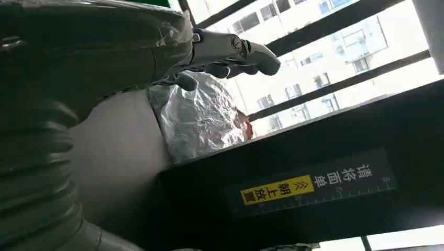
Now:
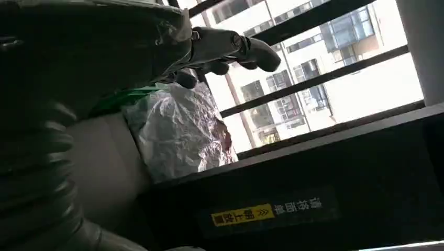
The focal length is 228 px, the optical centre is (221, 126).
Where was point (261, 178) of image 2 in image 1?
[300, 144]
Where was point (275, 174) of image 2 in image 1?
[316, 138]
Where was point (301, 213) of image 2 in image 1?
[346, 184]
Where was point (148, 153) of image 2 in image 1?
[170, 133]
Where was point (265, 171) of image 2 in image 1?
[305, 136]
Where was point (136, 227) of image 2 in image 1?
[157, 204]
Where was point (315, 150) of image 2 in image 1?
[363, 107]
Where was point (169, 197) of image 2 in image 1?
[193, 172]
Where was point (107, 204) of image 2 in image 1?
[128, 174]
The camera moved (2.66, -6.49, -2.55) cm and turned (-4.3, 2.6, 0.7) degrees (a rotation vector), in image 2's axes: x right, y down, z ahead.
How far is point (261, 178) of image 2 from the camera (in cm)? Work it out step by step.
In image 1: (300, 144)
Lens distortion: small
With the camera's turn undone = (300, 144) rotated by (4.3, -2.6, -0.7) degrees = (288, 126)
Parallax in y = 126 - 178 = -52 px
Pixels from centre = 126 - 126 = 0 px
Depth = (focal length * move down - pixels from centre * move ahead) / parallax = (228 * (-6.49) - 0 * (-2.55)) / (-52) = (-1479.72 - 0) / (-52) = -1479.72 / (-52) = 28.5 cm
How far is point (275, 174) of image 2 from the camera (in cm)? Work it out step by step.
In image 1: (316, 138)
Lens distortion: small
With the camera's turn undone = (316, 138) rotated by (4.3, -2.6, -0.7) degrees = (304, 120)
Parallax in y = 120 - 174 = -54 px
Pixels from centre = 120 - 126 = -6 px
Depth = (focal length * move down - pixels from centre * move ahead) / parallax = (228 * (-6.49) - (-6) * (-2.55)) / (-54) = (-1479.72 - 15.3) / (-54) = -1495.02 / (-54) = 27.7 cm
